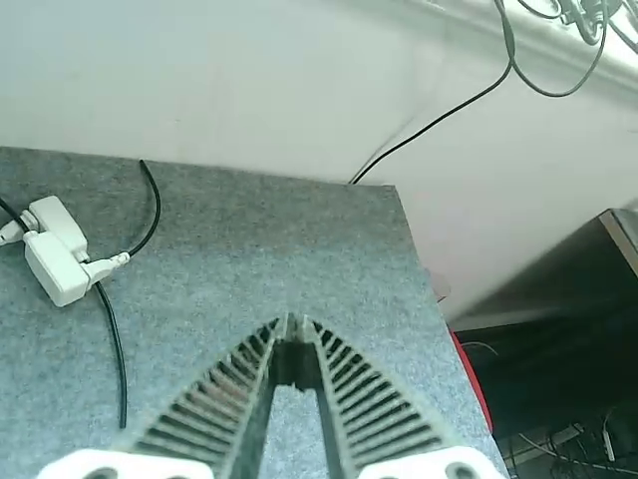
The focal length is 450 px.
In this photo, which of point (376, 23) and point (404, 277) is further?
point (404, 277)

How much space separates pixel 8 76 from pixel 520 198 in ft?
2.229

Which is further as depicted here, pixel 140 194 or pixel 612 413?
pixel 612 413

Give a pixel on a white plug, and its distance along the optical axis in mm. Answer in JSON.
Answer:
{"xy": [43, 216], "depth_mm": 338}

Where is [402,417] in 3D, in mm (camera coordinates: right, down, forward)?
(14, 36, 91)

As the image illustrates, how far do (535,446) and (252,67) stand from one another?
1390 millimetres

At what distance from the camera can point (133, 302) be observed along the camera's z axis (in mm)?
365

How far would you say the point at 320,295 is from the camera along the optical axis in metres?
0.453

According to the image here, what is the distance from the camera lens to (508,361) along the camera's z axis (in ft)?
4.294

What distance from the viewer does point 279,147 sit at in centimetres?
48.2

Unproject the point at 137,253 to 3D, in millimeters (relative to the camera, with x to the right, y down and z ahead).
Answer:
(-167, 11, 389)

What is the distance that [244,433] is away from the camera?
8.7 centimetres

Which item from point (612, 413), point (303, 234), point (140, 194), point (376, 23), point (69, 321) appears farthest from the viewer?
point (612, 413)

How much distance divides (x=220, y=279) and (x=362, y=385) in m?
0.331

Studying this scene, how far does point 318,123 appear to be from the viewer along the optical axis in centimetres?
46.8

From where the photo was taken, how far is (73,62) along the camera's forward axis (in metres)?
0.338

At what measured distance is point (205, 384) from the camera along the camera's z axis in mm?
98

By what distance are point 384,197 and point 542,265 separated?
25.60 inches
